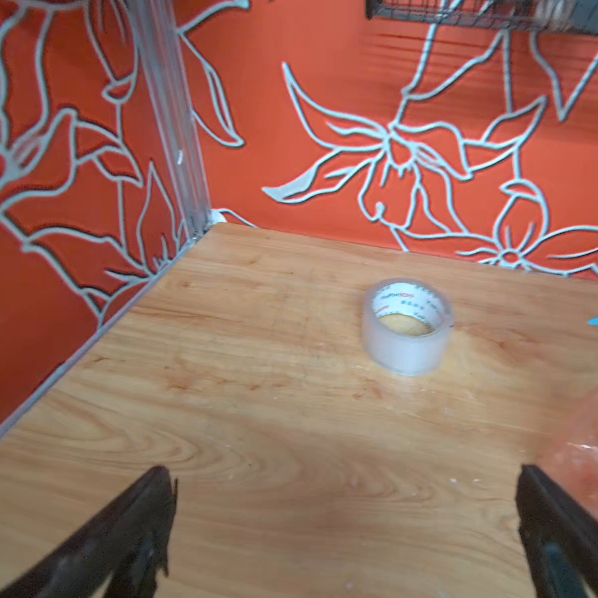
[INFO] fingertip-to-white tape roll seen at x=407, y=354 lateral offset: Right 5.6 cm
[INFO] the white tape roll depth along approach from fingertips: 19.7 cm
